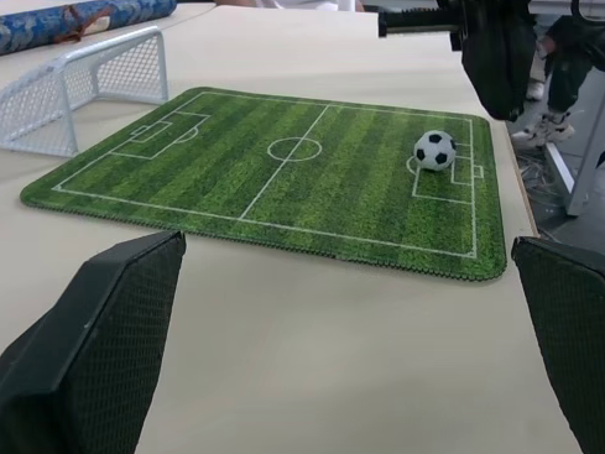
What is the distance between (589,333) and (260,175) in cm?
21.1

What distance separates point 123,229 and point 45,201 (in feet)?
0.168

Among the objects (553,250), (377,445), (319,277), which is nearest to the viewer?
(553,250)

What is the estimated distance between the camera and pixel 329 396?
0.480ft

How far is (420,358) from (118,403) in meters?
0.112

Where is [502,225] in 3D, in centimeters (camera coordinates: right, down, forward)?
(9.4, -0.1, 22.4)

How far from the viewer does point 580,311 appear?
77 millimetres

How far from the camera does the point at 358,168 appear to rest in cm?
27.5

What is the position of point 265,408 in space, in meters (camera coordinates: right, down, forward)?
(-0.011, 0.053, 0.142)

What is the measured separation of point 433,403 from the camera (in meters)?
0.144

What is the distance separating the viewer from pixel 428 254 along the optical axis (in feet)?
0.672

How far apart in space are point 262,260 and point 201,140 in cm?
13.5

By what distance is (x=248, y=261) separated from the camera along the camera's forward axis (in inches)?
8.06

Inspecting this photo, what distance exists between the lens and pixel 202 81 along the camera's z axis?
424mm

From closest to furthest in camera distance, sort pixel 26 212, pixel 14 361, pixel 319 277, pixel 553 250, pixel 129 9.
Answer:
pixel 14 361 < pixel 553 250 < pixel 319 277 < pixel 26 212 < pixel 129 9

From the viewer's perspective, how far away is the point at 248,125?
0.333m

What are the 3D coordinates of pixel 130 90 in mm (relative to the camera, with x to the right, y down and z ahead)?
(-133, -105, 377)

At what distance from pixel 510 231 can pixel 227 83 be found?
0.928 feet

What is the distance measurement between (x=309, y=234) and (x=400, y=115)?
16.8 cm

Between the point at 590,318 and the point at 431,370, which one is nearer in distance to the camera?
the point at 590,318

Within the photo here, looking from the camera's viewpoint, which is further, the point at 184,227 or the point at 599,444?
the point at 184,227

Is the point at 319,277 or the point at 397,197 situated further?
the point at 397,197

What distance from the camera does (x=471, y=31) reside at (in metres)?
0.248
